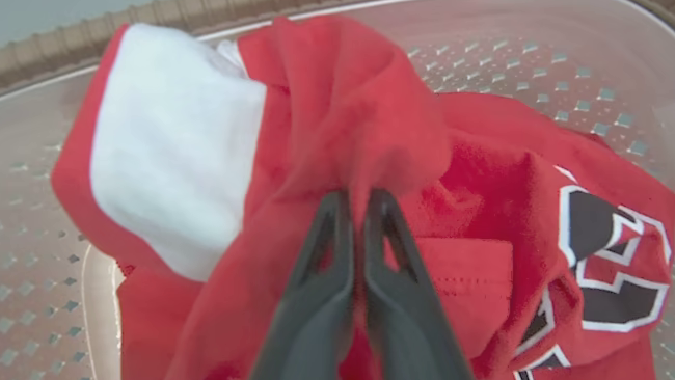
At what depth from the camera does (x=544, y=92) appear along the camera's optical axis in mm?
218

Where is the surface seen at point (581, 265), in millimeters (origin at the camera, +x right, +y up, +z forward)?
(83, -26, 168)

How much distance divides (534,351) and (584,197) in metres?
0.055

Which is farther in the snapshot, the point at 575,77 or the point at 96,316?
the point at 96,316

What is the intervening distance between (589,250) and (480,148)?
0.163 ft

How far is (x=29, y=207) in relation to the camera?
7.53 inches

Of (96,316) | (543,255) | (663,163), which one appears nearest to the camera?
(543,255)

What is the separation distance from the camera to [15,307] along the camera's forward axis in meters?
0.201

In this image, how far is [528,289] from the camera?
0.513 feet

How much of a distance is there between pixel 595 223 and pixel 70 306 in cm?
22.0

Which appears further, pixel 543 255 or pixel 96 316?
pixel 96 316

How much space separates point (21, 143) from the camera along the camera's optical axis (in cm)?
16.7

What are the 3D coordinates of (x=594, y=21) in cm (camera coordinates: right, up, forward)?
(9.4, 6.2, 17.7)

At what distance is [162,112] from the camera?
0.130 metres

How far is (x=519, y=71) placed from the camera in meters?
0.211

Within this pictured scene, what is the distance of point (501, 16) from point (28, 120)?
0.528 ft

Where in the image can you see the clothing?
(332, 91)

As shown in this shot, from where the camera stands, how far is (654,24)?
0.167 metres
